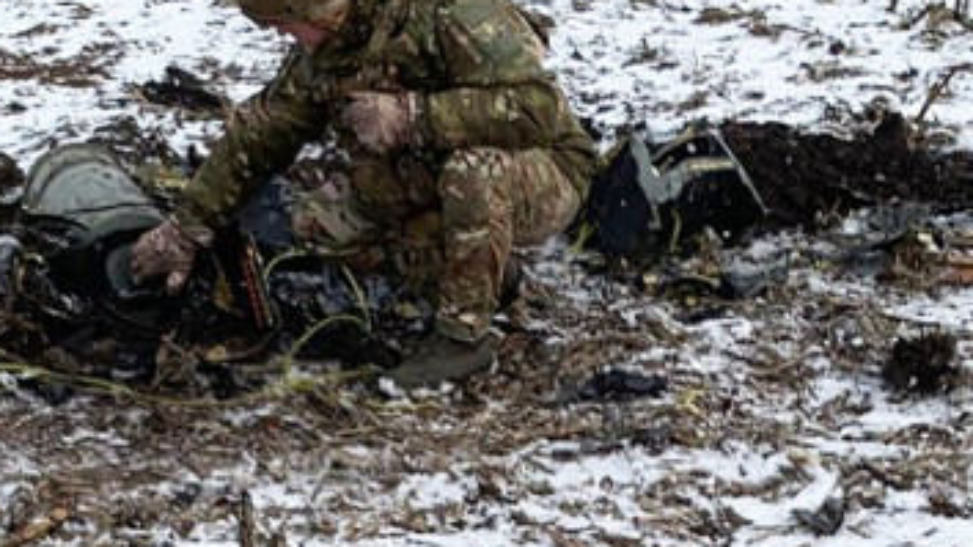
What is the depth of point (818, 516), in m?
3.316
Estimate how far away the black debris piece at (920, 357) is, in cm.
390.6
